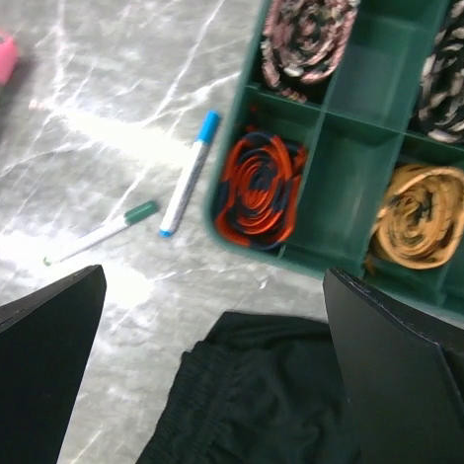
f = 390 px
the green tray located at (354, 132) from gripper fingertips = 224mm.
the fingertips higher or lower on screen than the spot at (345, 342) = Higher.
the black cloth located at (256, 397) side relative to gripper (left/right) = Right.
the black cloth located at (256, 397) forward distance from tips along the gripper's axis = 19mm.
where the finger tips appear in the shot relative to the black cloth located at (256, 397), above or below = Above.
